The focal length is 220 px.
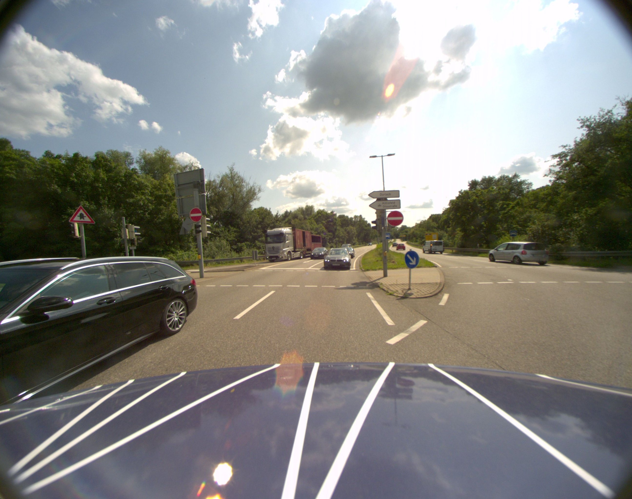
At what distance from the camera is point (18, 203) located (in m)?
18.6

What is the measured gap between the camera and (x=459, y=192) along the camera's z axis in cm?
3202

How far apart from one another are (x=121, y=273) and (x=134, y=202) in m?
25.6

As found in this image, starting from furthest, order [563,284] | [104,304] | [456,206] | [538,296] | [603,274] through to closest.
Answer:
[456,206]
[603,274]
[563,284]
[538,296]
[104,304]

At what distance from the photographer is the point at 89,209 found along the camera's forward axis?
67.5ft

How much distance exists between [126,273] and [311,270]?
1257cm

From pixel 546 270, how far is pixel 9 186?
3820 centimetres

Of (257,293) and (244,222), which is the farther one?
(244,222)

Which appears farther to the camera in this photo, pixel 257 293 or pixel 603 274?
pixel 603 274

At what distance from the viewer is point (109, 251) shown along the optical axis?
21.6m

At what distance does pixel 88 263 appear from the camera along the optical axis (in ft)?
66.5

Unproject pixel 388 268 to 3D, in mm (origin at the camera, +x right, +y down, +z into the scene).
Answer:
(4469, 1040, 14033)

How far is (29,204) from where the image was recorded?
1859 centimetres

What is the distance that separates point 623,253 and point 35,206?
47.8m

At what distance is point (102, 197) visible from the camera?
21.4 m

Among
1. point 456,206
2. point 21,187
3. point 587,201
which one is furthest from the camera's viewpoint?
point 456,206

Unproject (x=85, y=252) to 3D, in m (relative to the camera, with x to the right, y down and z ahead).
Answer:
(-21.08, 0.04, 20.17)

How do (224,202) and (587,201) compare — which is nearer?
(587,201)

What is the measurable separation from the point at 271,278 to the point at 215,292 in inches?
153

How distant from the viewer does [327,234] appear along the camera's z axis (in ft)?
233

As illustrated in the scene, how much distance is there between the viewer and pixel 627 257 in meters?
14.6

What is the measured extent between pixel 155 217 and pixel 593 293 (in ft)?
111

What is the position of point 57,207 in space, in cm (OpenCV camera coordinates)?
(-2427, -411, 2071)
